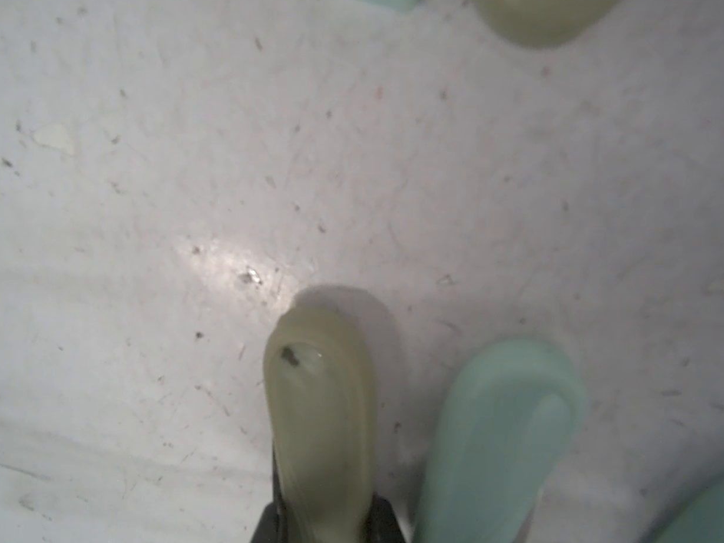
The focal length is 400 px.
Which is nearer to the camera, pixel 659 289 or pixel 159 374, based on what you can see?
pixel 659 289

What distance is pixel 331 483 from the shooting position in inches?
3.33

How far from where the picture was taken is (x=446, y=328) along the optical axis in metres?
0.08

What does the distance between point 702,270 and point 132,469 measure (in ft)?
0.45

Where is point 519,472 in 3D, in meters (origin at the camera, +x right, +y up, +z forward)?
(0.030, -0.037, 0.078)

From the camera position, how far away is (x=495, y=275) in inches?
2.91

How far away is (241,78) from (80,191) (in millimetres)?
43

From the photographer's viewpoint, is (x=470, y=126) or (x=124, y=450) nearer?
(x=470, y=126)

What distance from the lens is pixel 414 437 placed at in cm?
8.8

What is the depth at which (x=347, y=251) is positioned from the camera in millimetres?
76

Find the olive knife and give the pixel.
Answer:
[320, 410]

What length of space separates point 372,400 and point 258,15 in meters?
0.07

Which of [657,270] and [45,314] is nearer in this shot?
[657,270]

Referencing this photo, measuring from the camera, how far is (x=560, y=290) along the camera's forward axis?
7.3 centimetres

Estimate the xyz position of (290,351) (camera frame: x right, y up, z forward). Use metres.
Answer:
(-0.015, -0.015, 0.077)

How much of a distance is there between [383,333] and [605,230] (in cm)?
4.1

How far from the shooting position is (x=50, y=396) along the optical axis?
100 mm

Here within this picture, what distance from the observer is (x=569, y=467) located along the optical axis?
0.277 ft
